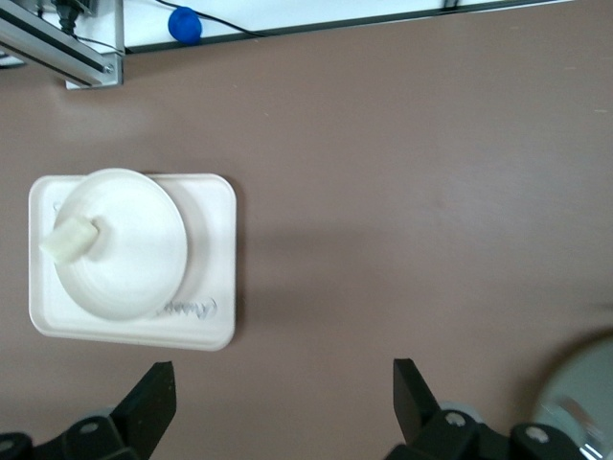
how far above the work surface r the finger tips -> The fingertips are 28.6 cm off the work surface.
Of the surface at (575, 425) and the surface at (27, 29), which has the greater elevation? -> Of the surface at (575, 425) and the surface at (27, 29), the surface at (27, 29) is higher.
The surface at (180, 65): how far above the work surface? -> Measured up from the work surface, the surface at (180, 65) is at 0.0 cm.
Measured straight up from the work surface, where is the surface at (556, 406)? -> The surface at (556, 406) is 6.1 cm above the work surface.
